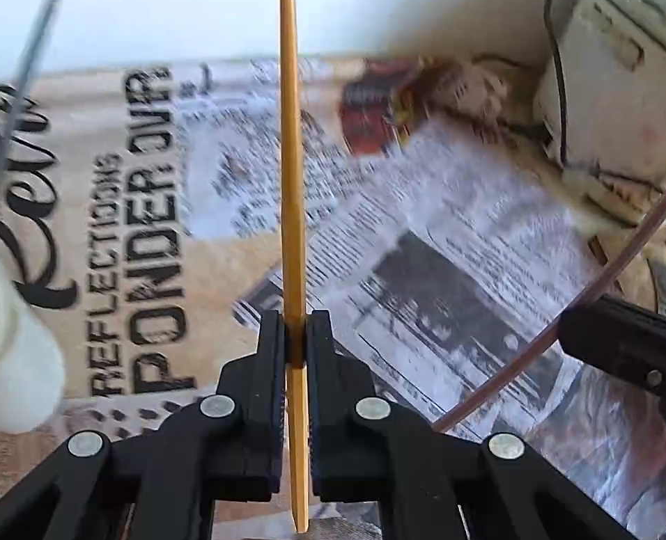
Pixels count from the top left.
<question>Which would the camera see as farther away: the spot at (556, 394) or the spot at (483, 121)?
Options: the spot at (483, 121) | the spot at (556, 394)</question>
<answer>the spot at (483, 121)</answer>
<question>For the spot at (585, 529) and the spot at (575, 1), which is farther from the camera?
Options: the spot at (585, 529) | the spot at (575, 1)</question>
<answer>the spot at (575, 1)</answer>
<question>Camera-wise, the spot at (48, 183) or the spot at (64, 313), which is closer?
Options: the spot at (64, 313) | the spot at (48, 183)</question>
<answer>the spot at (64, 313)</answer>
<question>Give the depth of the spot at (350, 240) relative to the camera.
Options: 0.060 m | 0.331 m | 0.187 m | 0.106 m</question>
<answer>0.331 m</answer>
